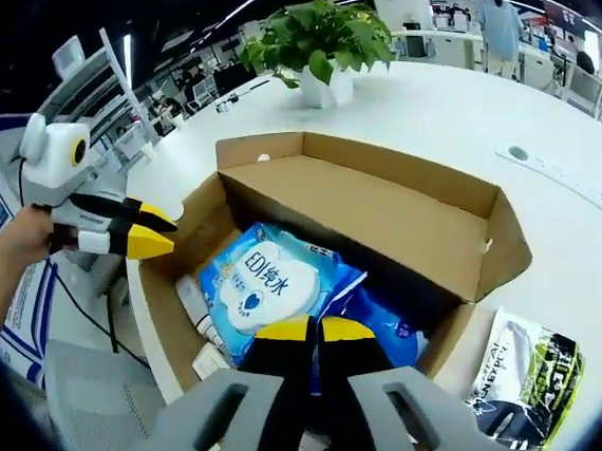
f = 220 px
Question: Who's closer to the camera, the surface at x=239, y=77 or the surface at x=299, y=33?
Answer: The surface at x=299, y=33.

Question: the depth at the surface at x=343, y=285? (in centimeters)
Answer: 12.9 cm.

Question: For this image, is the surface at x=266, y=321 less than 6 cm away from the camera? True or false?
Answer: False.

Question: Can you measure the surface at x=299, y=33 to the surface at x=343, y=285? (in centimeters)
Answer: 46.8 cm.

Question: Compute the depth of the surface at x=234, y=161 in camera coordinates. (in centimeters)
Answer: 27.8 cm.

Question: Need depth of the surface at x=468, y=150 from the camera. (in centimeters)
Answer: 26.1 cm.

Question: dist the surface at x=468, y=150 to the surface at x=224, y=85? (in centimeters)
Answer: 294.1 cm.

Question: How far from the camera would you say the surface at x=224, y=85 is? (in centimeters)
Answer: 232.3 cm.

